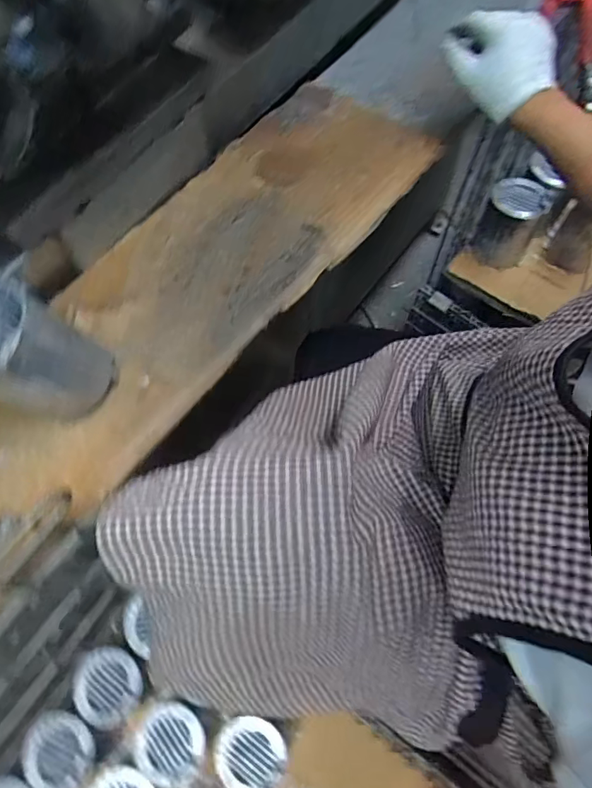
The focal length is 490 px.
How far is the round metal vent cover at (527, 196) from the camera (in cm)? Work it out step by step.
Endpoints: (489, 198), (555, 198)
Actual size ≈ 10.6 cm
Apparent size = 555 - 489 = 66 px
Distance = focal length * actual size / apparent size = 490 * 10.6 / 66 = 78.7 cm
